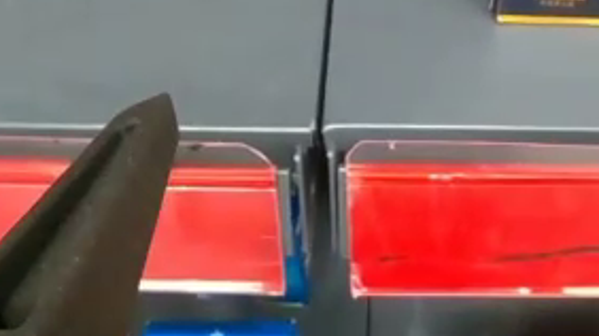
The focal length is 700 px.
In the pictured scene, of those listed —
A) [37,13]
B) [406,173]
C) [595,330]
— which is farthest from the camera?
[595,330]

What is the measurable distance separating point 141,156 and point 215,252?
4.09 inches

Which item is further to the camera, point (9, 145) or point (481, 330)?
point (481, 330)

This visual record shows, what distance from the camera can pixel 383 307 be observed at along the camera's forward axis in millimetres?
590

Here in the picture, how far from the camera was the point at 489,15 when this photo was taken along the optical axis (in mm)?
210

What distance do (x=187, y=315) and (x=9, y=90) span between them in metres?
0.31

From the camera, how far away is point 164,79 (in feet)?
0.69

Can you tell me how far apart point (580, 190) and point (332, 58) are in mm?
82

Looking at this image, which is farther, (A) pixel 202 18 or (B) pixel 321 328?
(B) pixel 321 328

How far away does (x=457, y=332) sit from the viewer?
1.882 feet

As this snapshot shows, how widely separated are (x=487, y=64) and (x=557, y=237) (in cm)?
5.4

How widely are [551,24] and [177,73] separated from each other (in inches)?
4.50

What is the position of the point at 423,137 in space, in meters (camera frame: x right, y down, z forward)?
(0.035, -0.009, 0.189)

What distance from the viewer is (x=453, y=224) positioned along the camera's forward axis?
0.627ft

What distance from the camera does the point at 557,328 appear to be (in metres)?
0.55

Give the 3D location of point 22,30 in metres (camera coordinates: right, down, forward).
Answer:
(-0.084, -0.043, 0.227)

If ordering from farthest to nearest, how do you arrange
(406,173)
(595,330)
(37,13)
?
(595,330)
(37,13)
(406,173)

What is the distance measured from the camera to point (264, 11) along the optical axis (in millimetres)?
221

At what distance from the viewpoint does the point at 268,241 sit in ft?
0.68

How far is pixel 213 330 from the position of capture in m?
0.47

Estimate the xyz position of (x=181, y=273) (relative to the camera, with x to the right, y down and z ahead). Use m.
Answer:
(-0.034, 0.032, 0.218)
